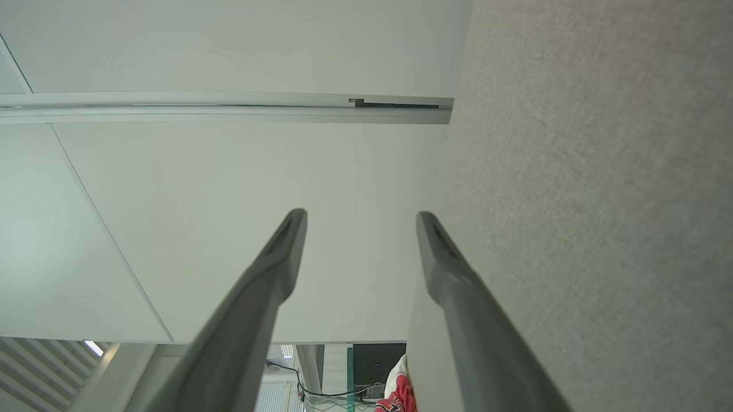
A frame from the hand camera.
1. I want to know how far pixel (443, 40) is from the camera. Use centimetres. Just the number.
58.3
2. Tell me the distance from the camera to pixel (554, 332). Use centimetres. Just the number.
17.0
3. Depth reading at pixel (556, 105), in centimetres? Just the number.
16.8
4. what is distance between pixel (550, 131) and pixel (605, 119)
Use centimetres. Just the number.
3.8
5. From the camera, how far is pixel (550, 131), in centimetres? Just the number.
17.3
